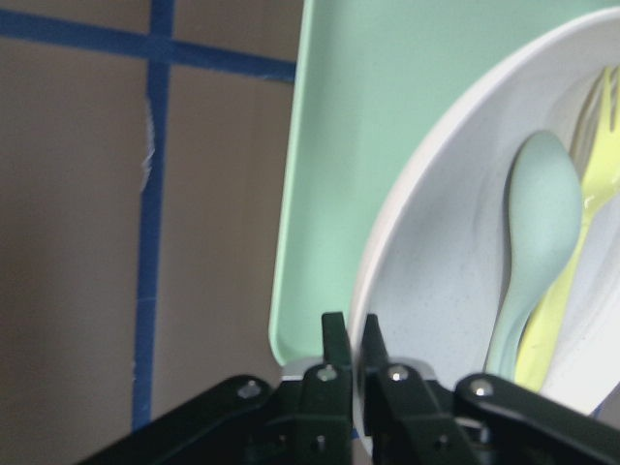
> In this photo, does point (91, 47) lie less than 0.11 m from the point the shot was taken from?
no
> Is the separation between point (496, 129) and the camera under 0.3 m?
yes
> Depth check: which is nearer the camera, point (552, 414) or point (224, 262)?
point (552, 414)
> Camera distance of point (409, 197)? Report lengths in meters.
0.132 m
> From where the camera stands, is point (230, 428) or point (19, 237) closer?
point (230, 428)
